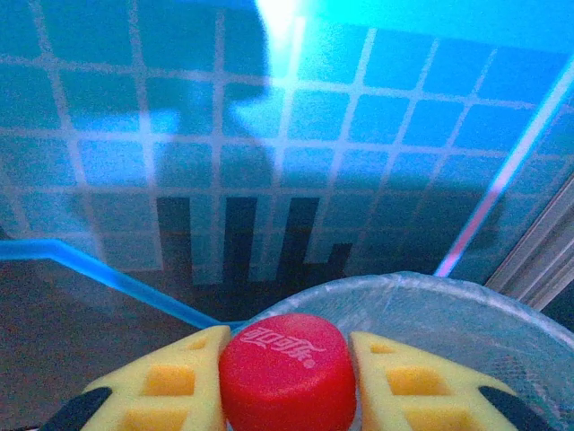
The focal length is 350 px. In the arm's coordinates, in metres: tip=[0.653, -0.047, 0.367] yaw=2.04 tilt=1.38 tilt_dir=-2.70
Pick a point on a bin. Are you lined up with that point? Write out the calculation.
Bin: pixel (466, 306)
Spot straight below the gripper: (293, 349)
Offset right in the image ≈ 0.118 m
Offset up in the image ≈ 0.082 m
Image right, in the arm's axes = (cos(yaw), sin(yaw)) = (cos(2.04), sin(2.04)) = (-0.452, 0.892)
Image up, in the arm's axes = (-sin(yaw), cos(yaw)) = (-0.892, -0.452)
Move = offset right × image right + offset up × image up = 0.118 × (-0.452, 0.892) + 0.082 × (-0.892, -0.452) = (-0.126, 0.068) m
New position = tip + move = (0.653, -0.047) + (-0.126, 0.068) = (0.527, 0.021) m
Distance to move = √((-0.126)² + 0.068²) = 0.143 m
Lined up (within 0.02 m)? 0.143 ≥ 0.02, so no
